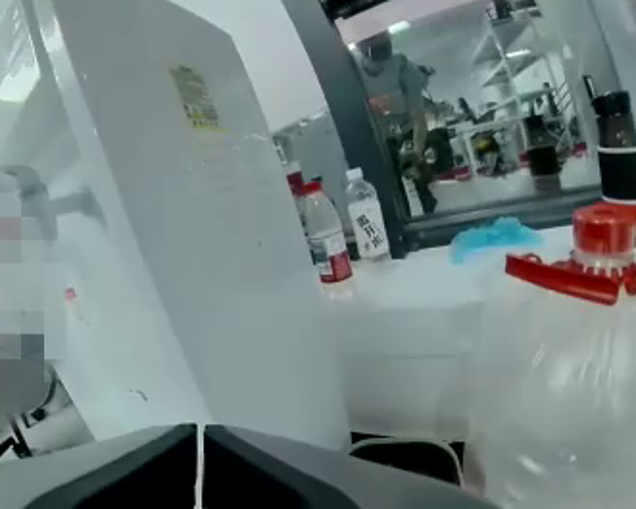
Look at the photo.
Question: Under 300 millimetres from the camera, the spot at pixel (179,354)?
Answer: yes

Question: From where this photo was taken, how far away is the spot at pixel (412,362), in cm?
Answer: around 51.5 centimetres

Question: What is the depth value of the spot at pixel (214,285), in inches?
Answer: around 8.2 inches

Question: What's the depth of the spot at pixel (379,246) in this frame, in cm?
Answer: around 62.0 centimetres

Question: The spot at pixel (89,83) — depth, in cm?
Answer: around 13.0 centimetres

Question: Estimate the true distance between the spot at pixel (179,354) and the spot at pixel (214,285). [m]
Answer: around 0.062 metres

